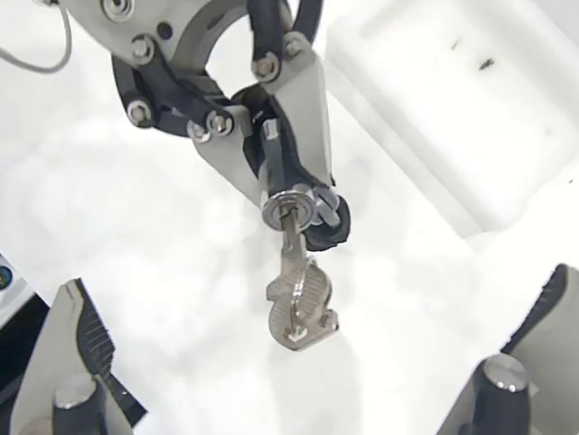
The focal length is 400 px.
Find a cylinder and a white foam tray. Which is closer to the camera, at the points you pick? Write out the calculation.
Cylinder: at (287, 207), depth ~ 15.2 cm
White foam tray: at (494, 108), depth ~ 40.1 cm
Depths: 15.2 < 40.1
Answer: cylinder
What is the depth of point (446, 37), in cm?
40.0
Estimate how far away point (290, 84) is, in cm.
14.5
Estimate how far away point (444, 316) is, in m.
0.426
